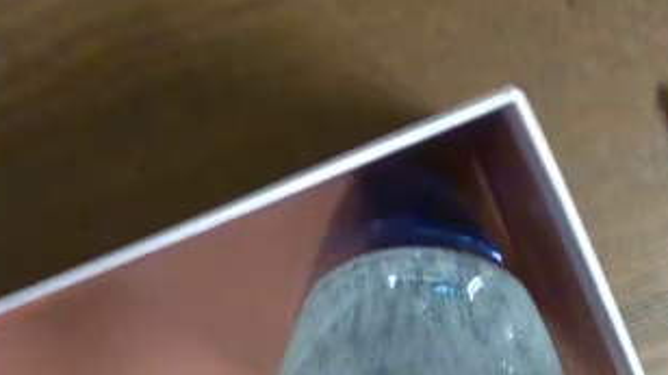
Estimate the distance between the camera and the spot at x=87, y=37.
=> approx. 21.3 cm
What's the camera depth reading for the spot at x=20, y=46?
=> approx. 21.5 cm
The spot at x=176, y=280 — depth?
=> approx. 20.9 cm
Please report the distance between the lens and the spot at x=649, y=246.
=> approx. 19.6 cm
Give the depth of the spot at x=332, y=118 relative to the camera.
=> approx. 20.6 cm
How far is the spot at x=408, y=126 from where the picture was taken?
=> approx. 20.3 cm
